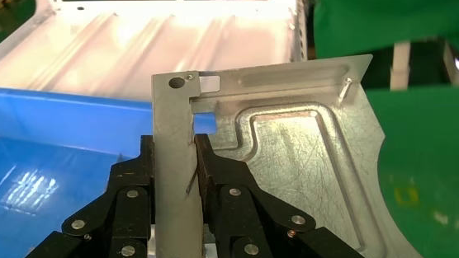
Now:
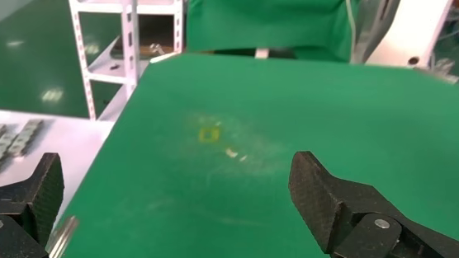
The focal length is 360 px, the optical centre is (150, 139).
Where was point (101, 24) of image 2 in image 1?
hidden
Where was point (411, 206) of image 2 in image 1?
out of view
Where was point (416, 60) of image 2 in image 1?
out of view
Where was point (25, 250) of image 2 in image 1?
on the gripper
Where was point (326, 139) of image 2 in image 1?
out of view
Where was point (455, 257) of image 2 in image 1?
on the gripper
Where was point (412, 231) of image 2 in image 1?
on the gripper
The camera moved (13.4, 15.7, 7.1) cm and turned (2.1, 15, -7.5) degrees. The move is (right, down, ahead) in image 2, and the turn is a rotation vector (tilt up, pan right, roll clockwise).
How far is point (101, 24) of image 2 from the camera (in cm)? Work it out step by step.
Match in image 1: hidden, so can't triangulate
Depth ≈ 288.4 cm
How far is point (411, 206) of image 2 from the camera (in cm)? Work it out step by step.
Match in image 1: out of view, so can't triangulate
Depth ≈ 43.2 cm
